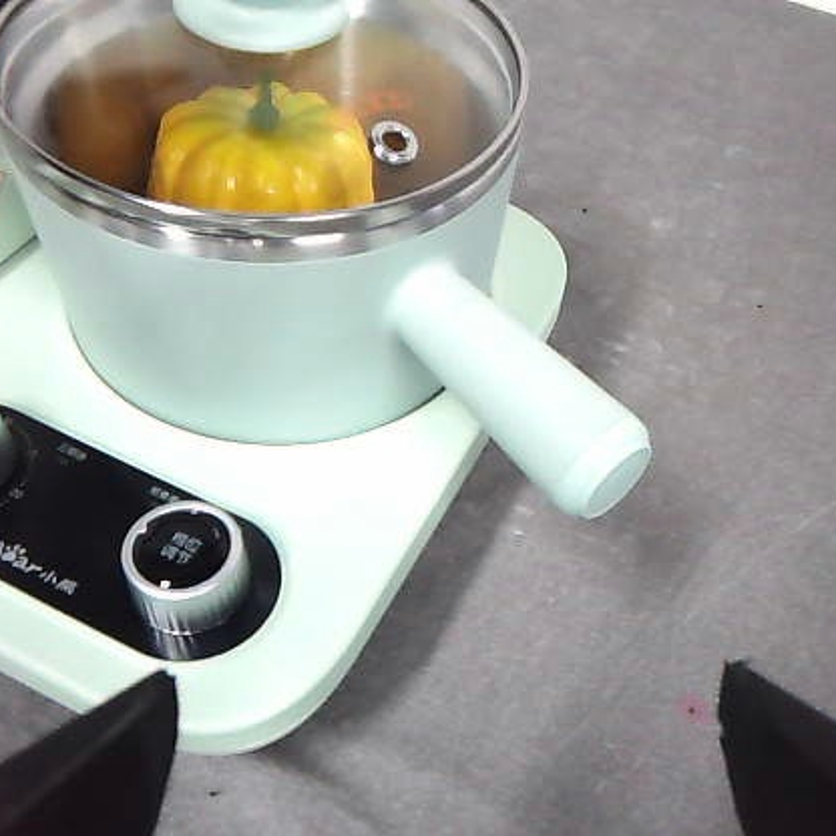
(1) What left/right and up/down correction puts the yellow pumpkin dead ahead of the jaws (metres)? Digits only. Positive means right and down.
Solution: [-0.063, -0.065]
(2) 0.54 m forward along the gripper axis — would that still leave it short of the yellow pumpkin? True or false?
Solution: False
